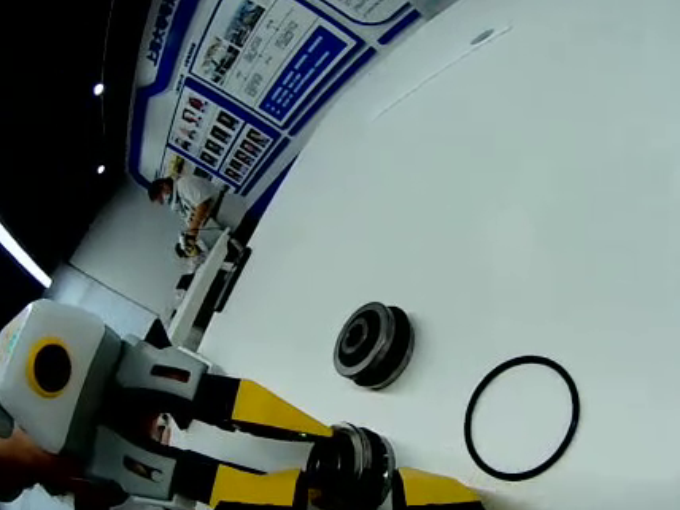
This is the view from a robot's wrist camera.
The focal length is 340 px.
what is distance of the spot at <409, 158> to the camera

It's roughly 29.4 centimeters from the lens.

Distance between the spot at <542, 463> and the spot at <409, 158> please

They're about 26.7 centimeters apart.

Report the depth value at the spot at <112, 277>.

374.7 centimeters.

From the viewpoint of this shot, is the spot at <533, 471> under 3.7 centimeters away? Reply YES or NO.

NO

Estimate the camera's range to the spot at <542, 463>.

Close to 7.3 centimeters.

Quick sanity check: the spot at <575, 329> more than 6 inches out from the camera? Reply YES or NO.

NO

